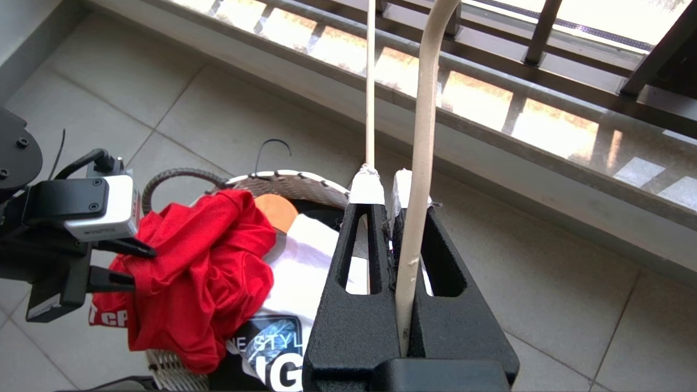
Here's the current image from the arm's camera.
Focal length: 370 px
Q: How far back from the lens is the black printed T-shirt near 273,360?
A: 439mm
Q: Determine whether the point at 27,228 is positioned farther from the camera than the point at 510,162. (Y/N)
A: N
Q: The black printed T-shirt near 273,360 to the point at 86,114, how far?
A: 1111mm
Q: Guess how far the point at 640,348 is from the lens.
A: 645mm
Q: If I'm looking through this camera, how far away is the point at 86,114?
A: 1157mm
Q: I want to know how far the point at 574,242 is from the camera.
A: 725mm
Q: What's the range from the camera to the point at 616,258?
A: 698mm
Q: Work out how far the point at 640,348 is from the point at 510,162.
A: 411mm
